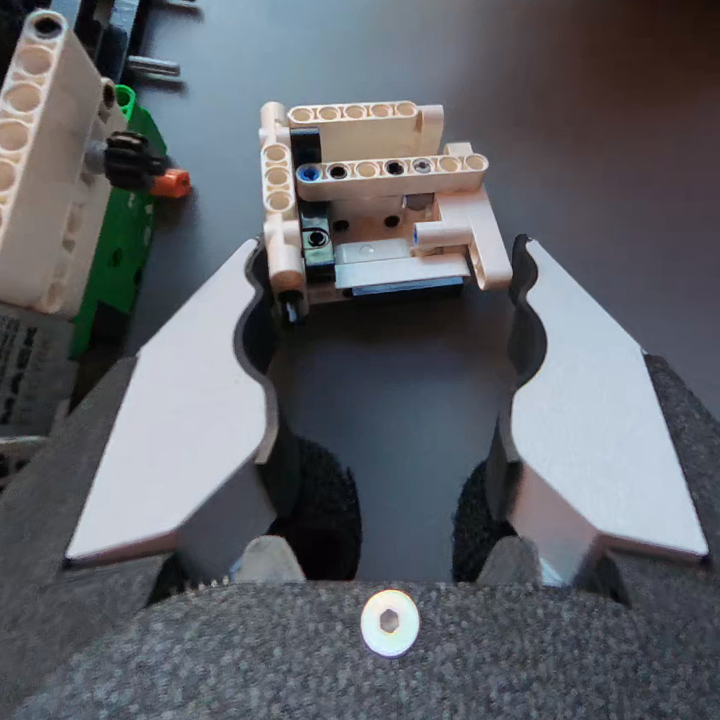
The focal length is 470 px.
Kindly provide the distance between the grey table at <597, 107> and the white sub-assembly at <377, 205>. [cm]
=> It comes to 10.8 cm.
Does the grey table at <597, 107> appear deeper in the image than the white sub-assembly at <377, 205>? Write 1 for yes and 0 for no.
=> 1
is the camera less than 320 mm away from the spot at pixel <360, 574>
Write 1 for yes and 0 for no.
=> 1
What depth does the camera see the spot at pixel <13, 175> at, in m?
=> Roughly 0.087 m.
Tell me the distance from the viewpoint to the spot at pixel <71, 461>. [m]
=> Around 0.078 m.
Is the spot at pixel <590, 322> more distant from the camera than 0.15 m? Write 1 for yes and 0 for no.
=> 0
